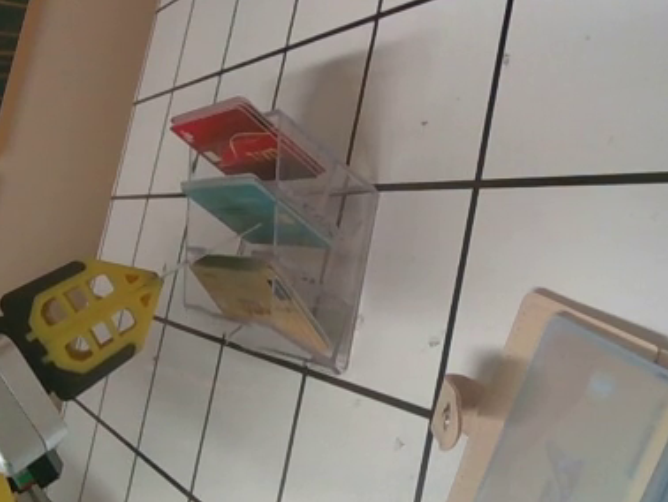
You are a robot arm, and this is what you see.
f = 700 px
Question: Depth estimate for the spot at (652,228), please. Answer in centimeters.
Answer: 22.9 centimeters

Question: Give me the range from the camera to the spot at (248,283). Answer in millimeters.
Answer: 348 millimeters

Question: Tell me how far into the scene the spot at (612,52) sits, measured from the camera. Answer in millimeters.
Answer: 256 millimeters

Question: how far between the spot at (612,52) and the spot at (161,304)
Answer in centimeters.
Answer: 39.7 centimeters

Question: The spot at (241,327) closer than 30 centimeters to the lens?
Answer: No

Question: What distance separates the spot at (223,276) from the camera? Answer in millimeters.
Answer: 361 millimeters

